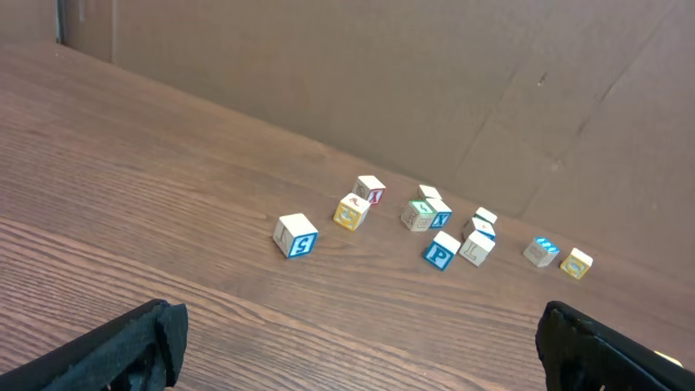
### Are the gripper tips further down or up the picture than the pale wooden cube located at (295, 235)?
Down.

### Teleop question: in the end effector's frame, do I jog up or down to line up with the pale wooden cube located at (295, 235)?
Down.

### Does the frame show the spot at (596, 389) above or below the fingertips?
Below.

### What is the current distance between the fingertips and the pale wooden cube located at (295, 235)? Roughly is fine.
~25 cm.

